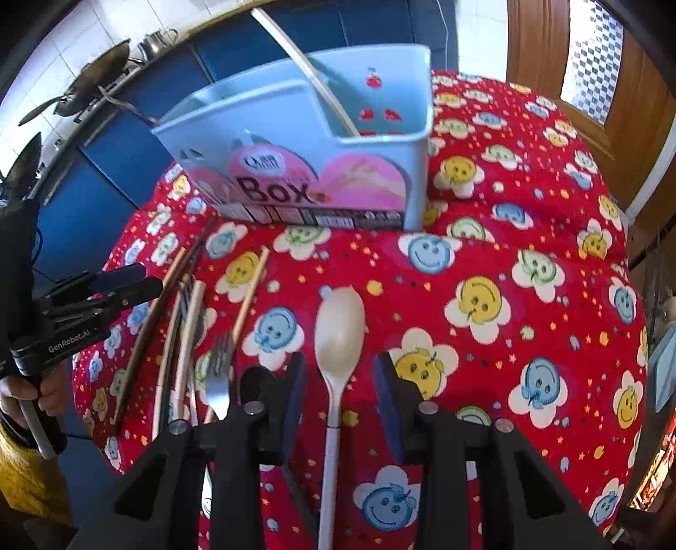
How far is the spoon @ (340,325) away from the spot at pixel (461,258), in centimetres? 8.3
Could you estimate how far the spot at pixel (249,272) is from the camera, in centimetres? 17.9
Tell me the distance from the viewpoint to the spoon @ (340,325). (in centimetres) 14.2
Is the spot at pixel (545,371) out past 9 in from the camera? no
